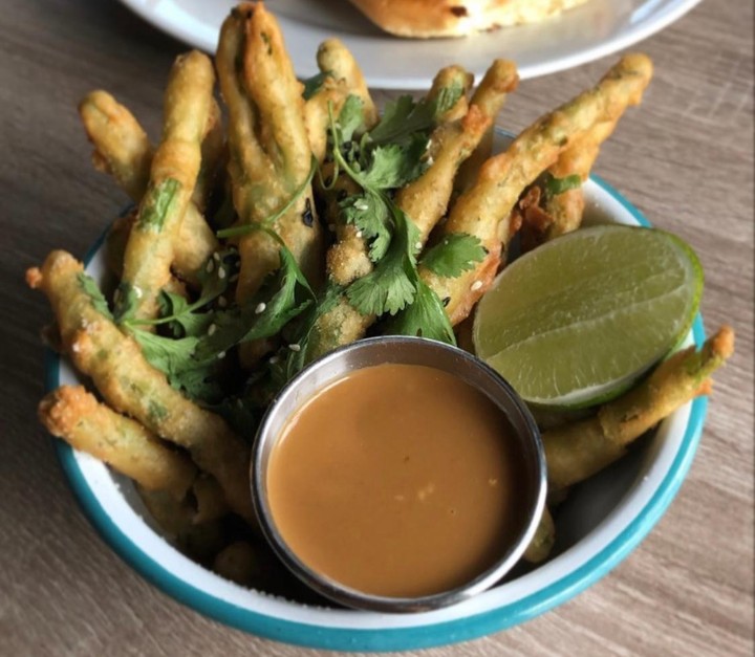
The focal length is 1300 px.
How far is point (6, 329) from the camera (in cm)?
36.6
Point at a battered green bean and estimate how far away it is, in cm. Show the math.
Pixel: (522, 172)
Edges: (434, 291), (629, 55)
Apparent size = sqrt((629 - 434)**2 + (291 - 55)**2) = 306 px
True size ~ 7.2 cm
Distance = focal length * true size / apparent size = 1300 * 7.2 / 306 = 30.6 cm
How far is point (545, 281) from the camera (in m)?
0.304
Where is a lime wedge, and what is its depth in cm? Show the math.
Pixel: (588, 313)
Edges: (486, 362), (697, 263)
Apparent size = sqrt((697 - 486)**2 + (362 - 263)**2) = 233 px
True size ~ 5.3 cm
Distance = focal length * true size / apparent size = 1300 * 5.3 / 233 = 29.6 cm
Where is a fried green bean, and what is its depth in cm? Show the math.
Pixel: (425, 188)
Edges: (316, 355), (504, 62)
Apparent size = sqrt((504 - 316)**2 + (355 - 62)**2) = 348 px
True size ~ 8.2 cm
Distance = focal length * true size / apparent size = 1300 * 8.2 / 348 = 30.6 cm
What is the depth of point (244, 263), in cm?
30.0
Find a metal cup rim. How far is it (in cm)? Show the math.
Pixel: (357, 595)
Edges: (252, 482), (545, 469)
Apparent size = sqrt((545 - 252)**2 + (482 - 469)**2) = 293 px
True size ~ 6.0 cm
Distance = focal length * true size / apparent size = 1300 * 6.0 / 293 = 26.6 cm
